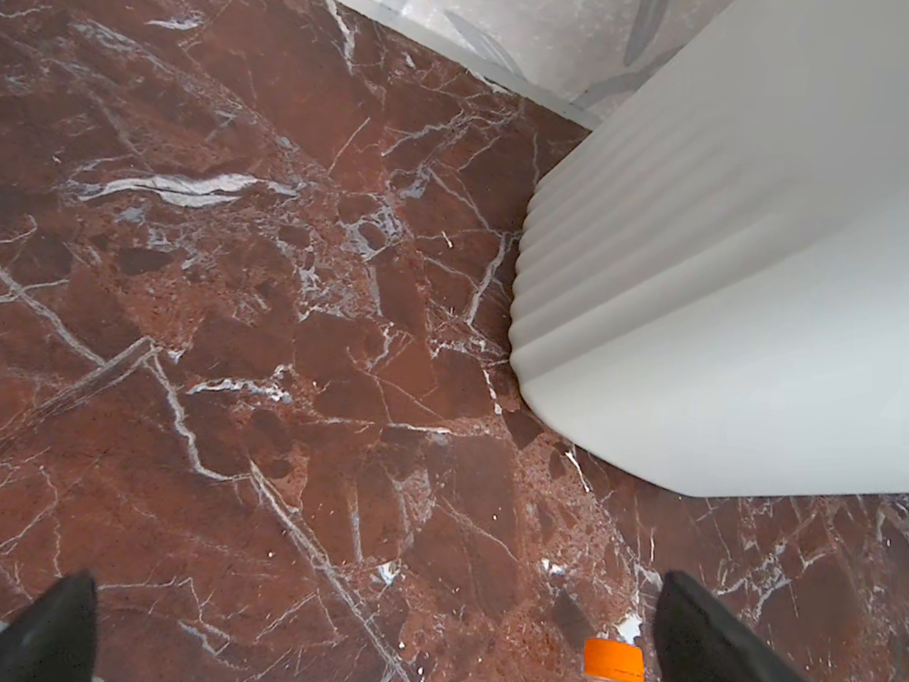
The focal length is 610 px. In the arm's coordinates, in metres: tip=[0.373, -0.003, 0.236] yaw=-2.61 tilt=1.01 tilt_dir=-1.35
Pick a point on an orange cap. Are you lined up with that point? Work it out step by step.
Orange cap: at (611, 659)
Spot straight below the gripper: (148, 608)
Error right in the image ≈ 0.233 m
Error up in the image ≈ -0.026 m
Image right, in the arm's axes = (cos(yaw), sin(yaw)) = (cos(-2.61), sin(-2.61)) = (-0.862, -0.507)
Image up, in the arm's axes = (-sin(yaw), cos(yaw)) = (0.507, -0.862)
Move = error right × image right + error up × image up = 0.233 × (-0.862, -0.507) + (-0.026) × (0.507, -0.862) = (-0.214, -0.096) m
New position = tip + move = (0.373, -0.003) + (-0.214, -0.096) = (0.159, -0.099) m
Length of the move = √((-0.214)² + (-0.096)²) = 0.235 m
Lined up (within 0.02 m)? 0.235 ≥ 0.02, so no
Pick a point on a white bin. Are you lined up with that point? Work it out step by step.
White bin: at (781, 261)
Spot straight below the gripper: (148, 608)
Error right in the image ≈ 0.185 m
Error up in the image ≈ 0.108 m
Image right, in the arm's axes = (cos(yaw), sin(yaw)) = (cos(-2.61), sin(-2.61)) = (-0.862, -0.507)
Image up, in the arm's axes = (-sin(yaw), cos(yaw)) = (0.507, -0.862)
Move = error right × image right + error up × image up = 0.185 × (-0.862, -0.507) + 0.108 × (0.507, -0.862) = (-0.105, -0.187) m
New position = tip + move = (0.373, -0.003) + (-0.105, -0.187) = (0.268, -0.190) m
Length of the move = √((-0.105)² + (-0.187)²) = 0.214 m
Lined up (within 0.02 m)? 0.214 ≥ 0.02, so no
